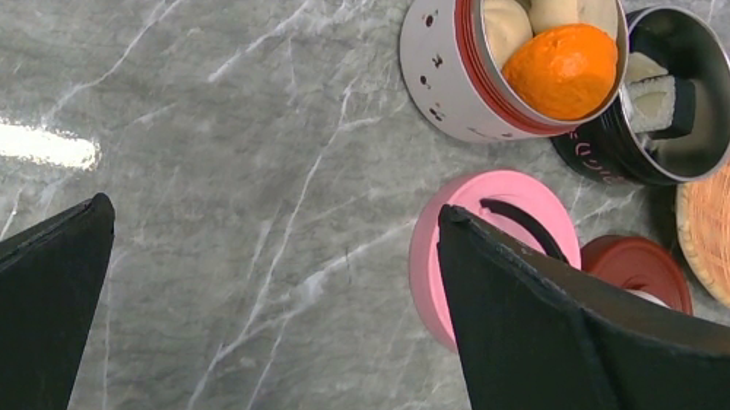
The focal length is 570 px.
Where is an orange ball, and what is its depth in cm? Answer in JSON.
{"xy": [562, 73], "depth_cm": 29.4}
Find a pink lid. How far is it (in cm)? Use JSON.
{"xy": [513, 187], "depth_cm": 36.6}
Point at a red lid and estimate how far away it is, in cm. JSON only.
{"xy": [634, 263], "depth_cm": 40.5}
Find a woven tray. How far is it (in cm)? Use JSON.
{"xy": [721, 209], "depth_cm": 46.3}
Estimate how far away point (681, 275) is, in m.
0.417
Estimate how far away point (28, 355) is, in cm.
10.5
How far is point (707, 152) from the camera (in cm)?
39.2
